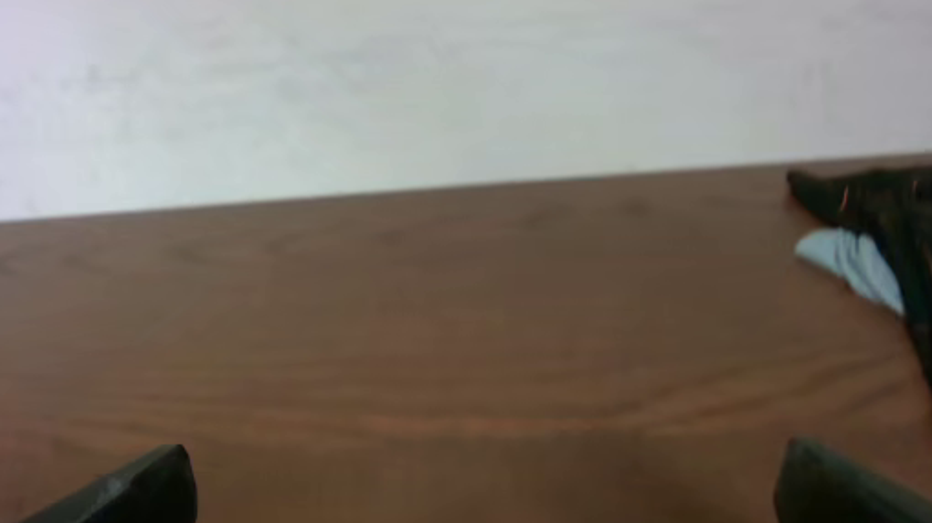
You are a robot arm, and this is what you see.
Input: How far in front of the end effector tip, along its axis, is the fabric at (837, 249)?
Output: 0.311 metres.
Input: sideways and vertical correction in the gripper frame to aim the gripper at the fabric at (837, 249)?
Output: Right 0.247 metres, down 0.084 metres.
